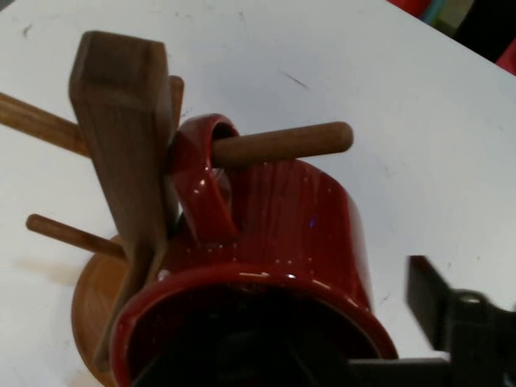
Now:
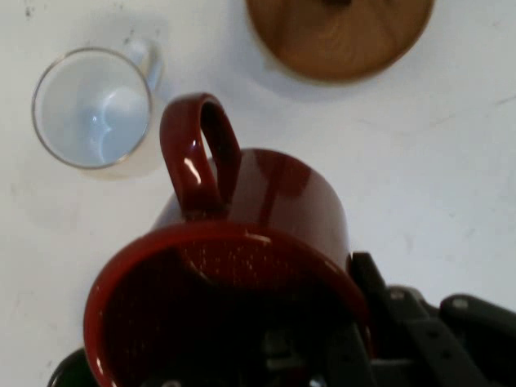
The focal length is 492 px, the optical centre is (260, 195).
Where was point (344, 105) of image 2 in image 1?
out of view
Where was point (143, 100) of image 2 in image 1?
out of view
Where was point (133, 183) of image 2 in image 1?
out of view
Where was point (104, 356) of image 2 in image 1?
moved
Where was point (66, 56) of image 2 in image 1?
out of view
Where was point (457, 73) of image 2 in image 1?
out of view
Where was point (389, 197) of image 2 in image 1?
out of view
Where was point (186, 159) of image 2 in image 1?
moved
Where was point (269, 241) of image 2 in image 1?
moved
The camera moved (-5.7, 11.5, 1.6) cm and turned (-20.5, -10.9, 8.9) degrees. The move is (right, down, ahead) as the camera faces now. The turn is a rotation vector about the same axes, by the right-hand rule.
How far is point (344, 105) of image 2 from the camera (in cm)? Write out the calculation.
Same point in image 1: out of view, so can't triangulate
Depth by eye: about 40.9 cm
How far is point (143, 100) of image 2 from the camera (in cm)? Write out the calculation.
Same point in image 1: out of view, so can't triangulate
Depth by eye: about 42.9 cm
